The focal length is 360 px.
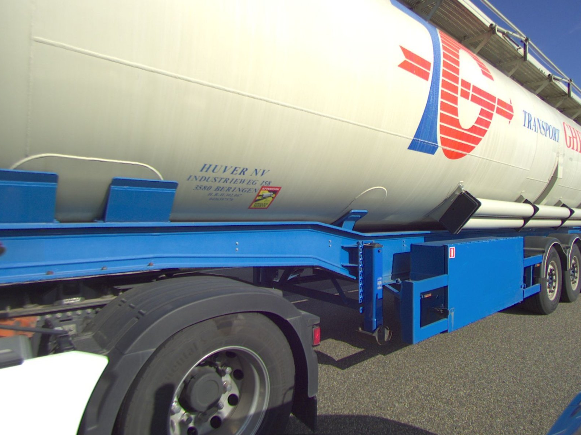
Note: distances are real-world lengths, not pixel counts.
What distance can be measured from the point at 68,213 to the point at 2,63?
2.41ft

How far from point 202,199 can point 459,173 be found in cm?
279

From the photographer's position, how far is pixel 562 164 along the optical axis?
552 cm

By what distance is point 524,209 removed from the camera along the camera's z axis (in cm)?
469

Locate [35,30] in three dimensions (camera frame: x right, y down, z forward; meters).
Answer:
(-1.00, -0.71, 1.43)

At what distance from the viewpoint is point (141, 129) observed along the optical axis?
183cm

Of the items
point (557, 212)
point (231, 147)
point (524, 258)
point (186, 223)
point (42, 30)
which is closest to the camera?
point (42, 30)

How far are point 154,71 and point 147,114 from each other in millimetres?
207

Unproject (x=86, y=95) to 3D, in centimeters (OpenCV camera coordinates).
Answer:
(-90, -52, 162)

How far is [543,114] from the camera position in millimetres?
4845

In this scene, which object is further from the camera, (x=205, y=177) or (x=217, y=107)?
(x=205, y=177)

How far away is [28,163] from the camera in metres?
1.68

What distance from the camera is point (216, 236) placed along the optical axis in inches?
98.9

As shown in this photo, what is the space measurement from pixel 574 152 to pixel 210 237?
6.32m

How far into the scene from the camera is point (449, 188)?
3.90 meters

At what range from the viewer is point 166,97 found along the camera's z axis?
71.7 inches

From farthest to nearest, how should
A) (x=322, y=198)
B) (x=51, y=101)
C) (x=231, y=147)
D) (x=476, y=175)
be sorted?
(x=476, y=175) → (x=322, y=198) → (x=231, y=147) → (x=51, y=101)

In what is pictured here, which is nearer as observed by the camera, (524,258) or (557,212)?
(524,258)

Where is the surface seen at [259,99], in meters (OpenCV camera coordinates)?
(-0.18, -0.66, 2.11)

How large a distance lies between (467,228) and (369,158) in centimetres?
238

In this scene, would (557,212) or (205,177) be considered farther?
(557,212)

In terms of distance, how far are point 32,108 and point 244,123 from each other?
1.00m

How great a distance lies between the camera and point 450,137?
134 inches
